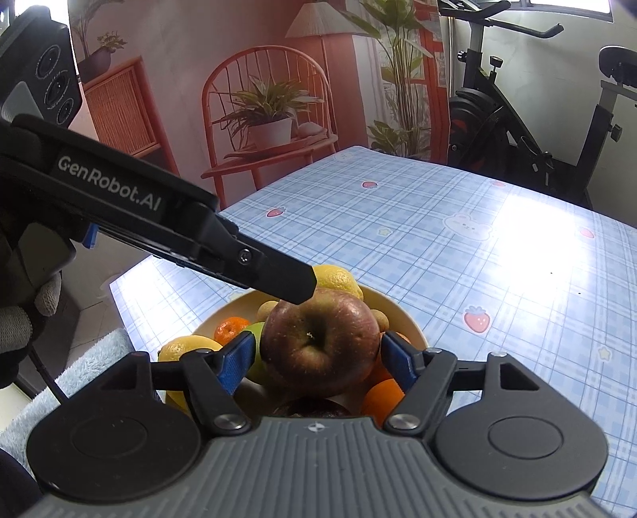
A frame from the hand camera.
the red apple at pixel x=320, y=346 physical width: 5 centimeters.
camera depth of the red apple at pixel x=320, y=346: 13 centimeters.
